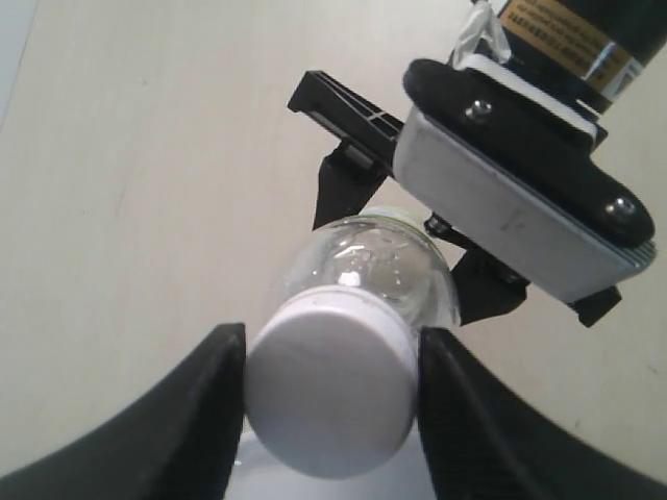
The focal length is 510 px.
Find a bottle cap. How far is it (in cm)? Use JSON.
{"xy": [331, 364], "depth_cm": 10.2}
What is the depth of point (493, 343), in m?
0.311
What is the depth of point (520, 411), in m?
0.081
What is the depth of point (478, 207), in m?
0.148
